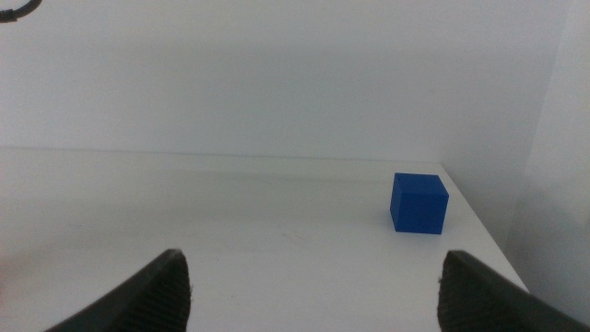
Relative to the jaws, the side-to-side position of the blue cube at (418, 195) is 13.2 centimeters to the right.
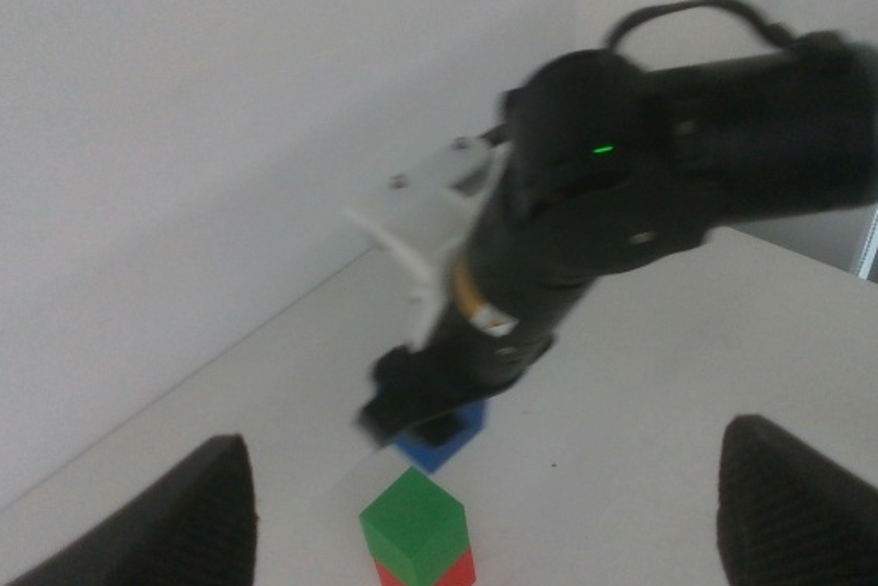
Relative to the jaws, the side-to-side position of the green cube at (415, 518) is 3.7 centimeters to the left.
